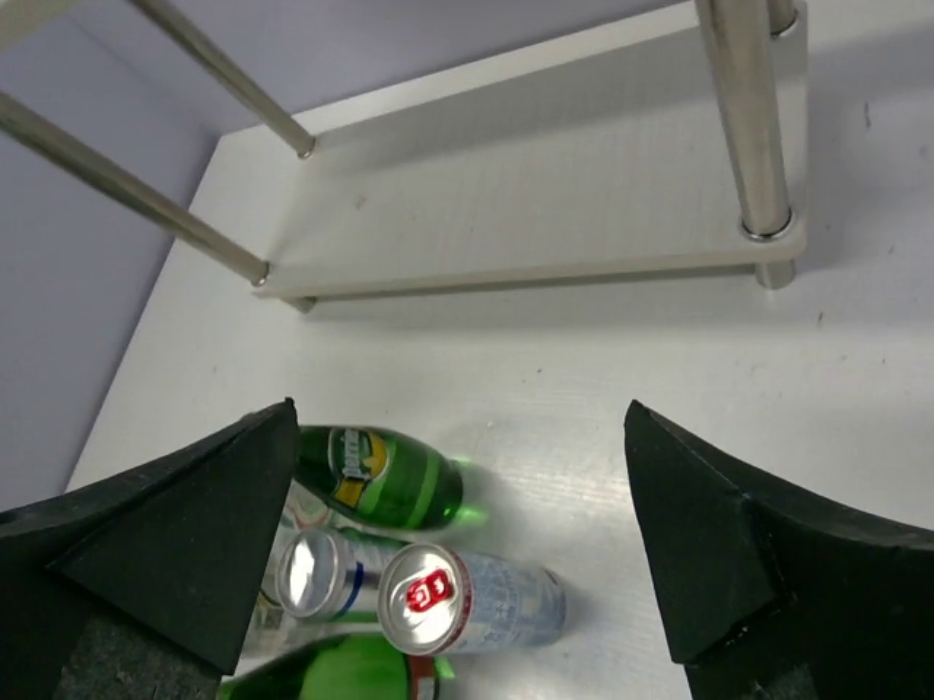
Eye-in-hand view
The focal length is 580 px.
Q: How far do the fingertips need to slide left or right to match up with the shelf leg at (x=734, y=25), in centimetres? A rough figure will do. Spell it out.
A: Ten centimetres to the right
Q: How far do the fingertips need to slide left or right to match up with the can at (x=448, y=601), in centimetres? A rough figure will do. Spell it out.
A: One centimetre to the left
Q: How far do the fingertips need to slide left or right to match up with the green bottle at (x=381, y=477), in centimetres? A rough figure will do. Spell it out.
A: Six centimetres to the left
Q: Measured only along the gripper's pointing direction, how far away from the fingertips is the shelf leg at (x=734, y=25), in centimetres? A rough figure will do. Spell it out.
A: Sixteen centimetres
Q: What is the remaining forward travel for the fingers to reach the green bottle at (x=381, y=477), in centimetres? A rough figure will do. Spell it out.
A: Nine centimetres
